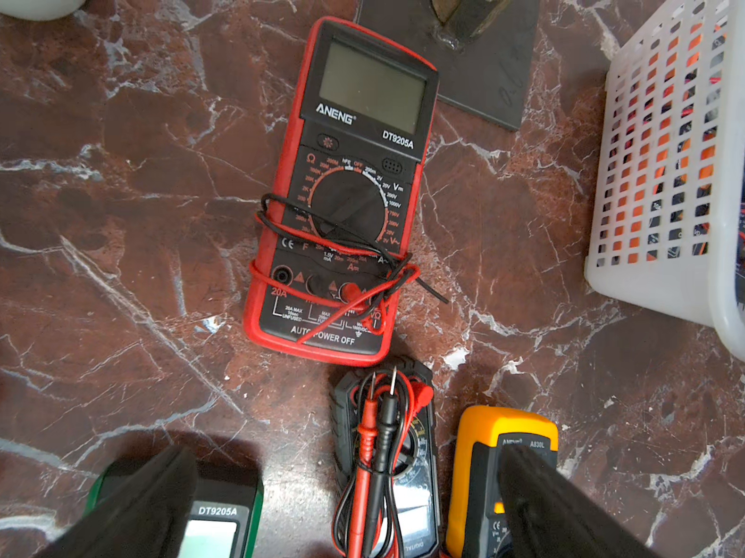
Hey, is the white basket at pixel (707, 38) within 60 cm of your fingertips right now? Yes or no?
Yes
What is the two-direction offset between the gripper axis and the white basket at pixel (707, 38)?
22.1 cm right, 12.4 cm up
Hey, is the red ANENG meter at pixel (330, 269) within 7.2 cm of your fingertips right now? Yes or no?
No
